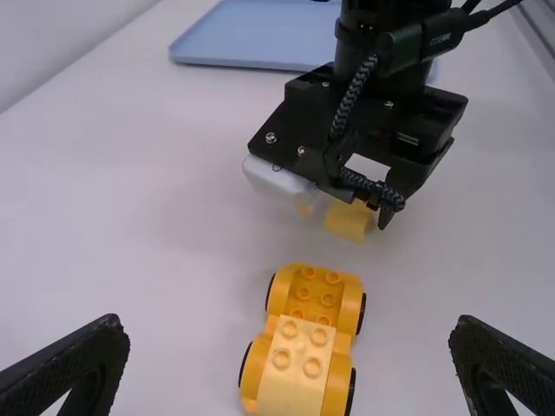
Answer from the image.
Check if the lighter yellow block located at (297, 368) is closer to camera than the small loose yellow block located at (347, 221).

Yes.

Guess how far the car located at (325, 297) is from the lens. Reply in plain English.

The distance between the lens and the car located at (325, 297) is 0.214 m.

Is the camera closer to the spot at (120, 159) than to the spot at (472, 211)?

No.

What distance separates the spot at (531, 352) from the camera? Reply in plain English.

The estimated depth of the spot at (531, 352) from the camera is 0.070 m.

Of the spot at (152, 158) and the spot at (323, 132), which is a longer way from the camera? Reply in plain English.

Of the spot at (152, 158) and the spot at (323, 132), the more distant from the viewpoint is the spot at (152, 158).

